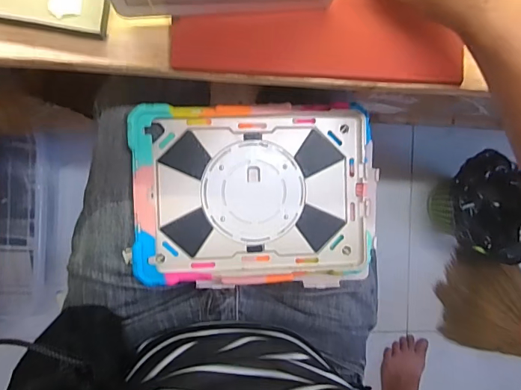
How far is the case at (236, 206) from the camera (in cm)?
46.7
